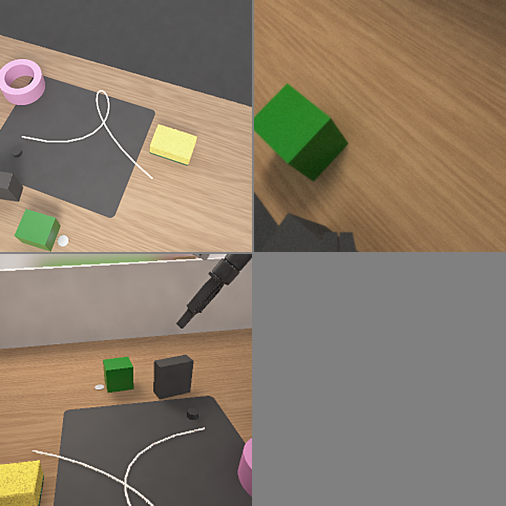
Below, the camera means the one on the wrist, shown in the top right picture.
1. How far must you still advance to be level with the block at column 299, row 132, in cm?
Roughly 14.7cm ahead of the tips.
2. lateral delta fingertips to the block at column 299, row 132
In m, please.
0.037m left, roughly.
